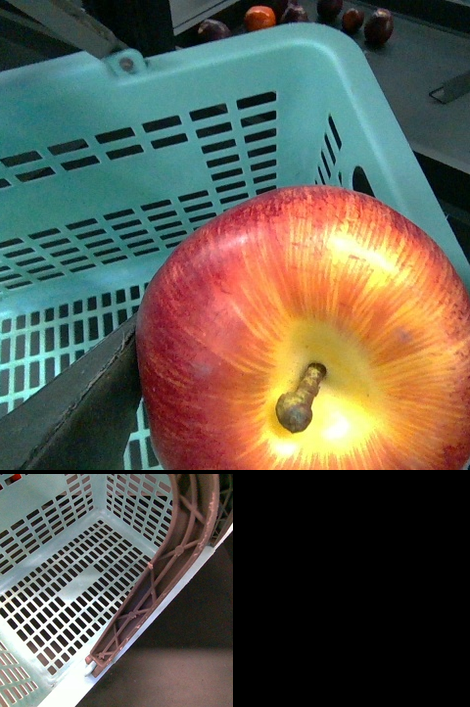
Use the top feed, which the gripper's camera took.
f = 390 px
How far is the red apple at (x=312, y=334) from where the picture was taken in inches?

About 2.8 inches.

